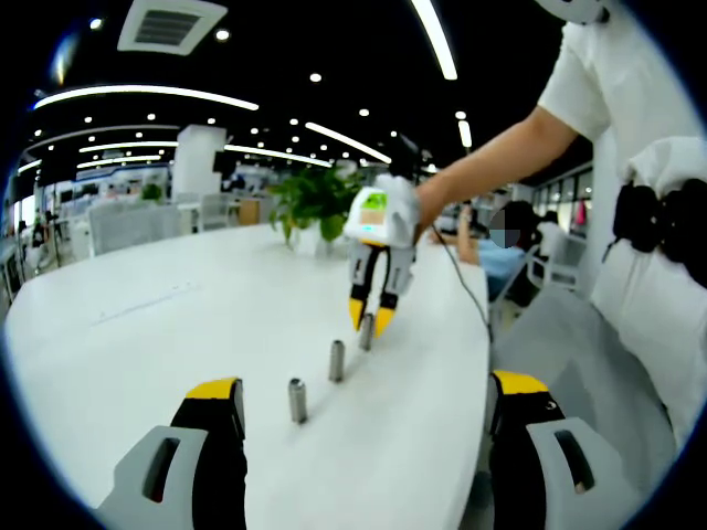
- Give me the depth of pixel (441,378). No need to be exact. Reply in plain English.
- Pixel (441,378) has a depth from the camera of 28 centimeters.
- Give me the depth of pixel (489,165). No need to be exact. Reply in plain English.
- Pixel (489,165) has a depth from the camera of 26 centimeters.
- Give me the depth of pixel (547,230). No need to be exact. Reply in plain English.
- Pixel (547,230) has a depth from the camera of 181 centimeters.
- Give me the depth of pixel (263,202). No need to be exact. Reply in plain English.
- Pixel (263,202) has a depth from the camera of 386 centimeters.
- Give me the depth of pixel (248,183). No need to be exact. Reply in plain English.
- Pixel (248,183) has a depth from the camera of 528 centimeters.
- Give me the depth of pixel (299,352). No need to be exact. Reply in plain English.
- Pixel (299,352) has a depth from the camera of 30 centimeters.
